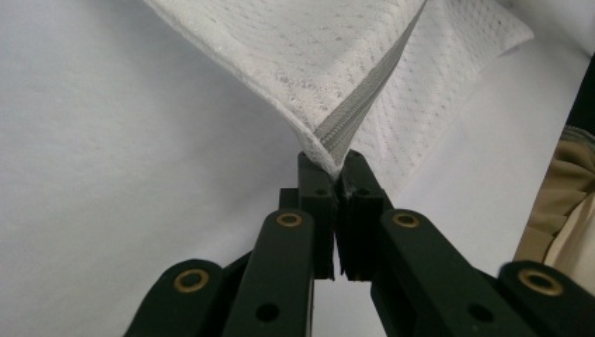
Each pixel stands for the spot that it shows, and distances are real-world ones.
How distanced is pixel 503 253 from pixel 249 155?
6.50 inches

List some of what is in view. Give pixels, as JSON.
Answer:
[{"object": "grey zipper", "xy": [358, 111]}]

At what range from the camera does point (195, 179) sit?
0.114 metres

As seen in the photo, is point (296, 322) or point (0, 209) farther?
point (0, 209)

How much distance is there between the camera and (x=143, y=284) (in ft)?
0.326

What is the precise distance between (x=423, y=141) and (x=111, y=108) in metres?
0.149

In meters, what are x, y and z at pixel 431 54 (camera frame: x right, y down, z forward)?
(0.084, -0.072, 0.190)

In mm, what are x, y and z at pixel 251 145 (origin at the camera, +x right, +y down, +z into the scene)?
(-19, -10, 127)

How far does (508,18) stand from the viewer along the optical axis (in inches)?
9.16

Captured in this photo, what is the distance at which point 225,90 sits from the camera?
0.128 meters

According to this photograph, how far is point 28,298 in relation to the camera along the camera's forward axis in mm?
87

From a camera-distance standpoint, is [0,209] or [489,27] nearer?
[0,209]

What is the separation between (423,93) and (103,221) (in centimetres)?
16.9

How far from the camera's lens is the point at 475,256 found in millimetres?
172

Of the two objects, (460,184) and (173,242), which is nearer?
(173,242)

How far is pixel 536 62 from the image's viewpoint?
0.842 ft

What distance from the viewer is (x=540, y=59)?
261 mm

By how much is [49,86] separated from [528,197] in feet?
0.878
